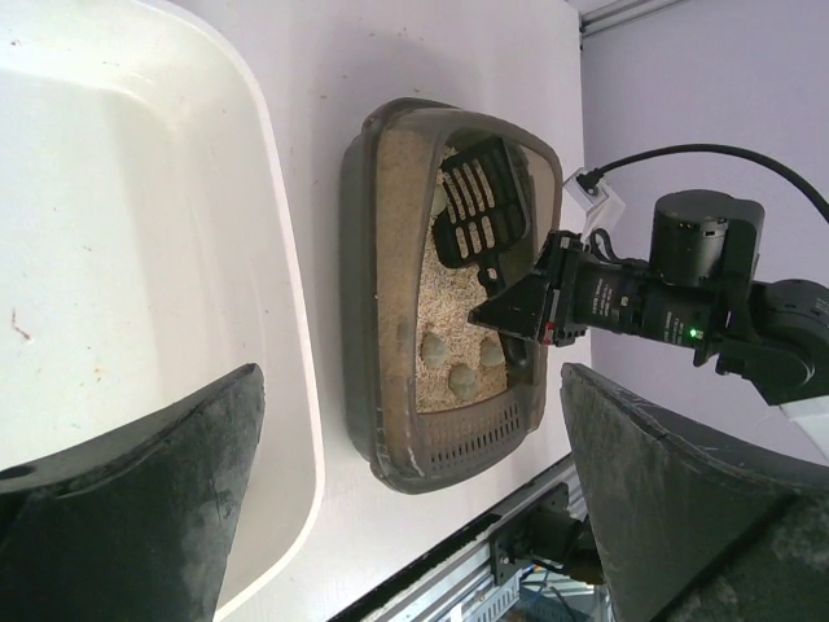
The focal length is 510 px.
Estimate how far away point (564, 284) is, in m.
0.423
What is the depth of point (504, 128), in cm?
45.4
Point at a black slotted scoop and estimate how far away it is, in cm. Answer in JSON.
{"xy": [485, 219], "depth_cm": 52.8}
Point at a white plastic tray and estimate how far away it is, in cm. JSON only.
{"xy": [150, 272], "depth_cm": 33.9}
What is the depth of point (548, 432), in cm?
75.1
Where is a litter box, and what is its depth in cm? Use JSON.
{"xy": [424, 154], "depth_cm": 39.1}
